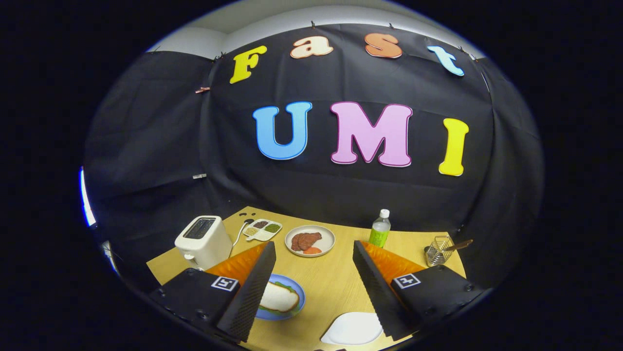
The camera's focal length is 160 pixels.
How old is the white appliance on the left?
The photo doesn't show how old it is.
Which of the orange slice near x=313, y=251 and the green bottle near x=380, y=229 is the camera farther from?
The orange slice
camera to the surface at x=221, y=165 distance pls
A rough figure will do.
94 cm
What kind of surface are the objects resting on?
a light wooden table
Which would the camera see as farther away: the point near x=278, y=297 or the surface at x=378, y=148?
The surface at x=378, y=148
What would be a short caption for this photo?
Robot gripper over a table of food items
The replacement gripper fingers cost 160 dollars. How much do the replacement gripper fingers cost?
They cost 160 dollars.
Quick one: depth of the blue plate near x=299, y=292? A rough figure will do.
34 cm
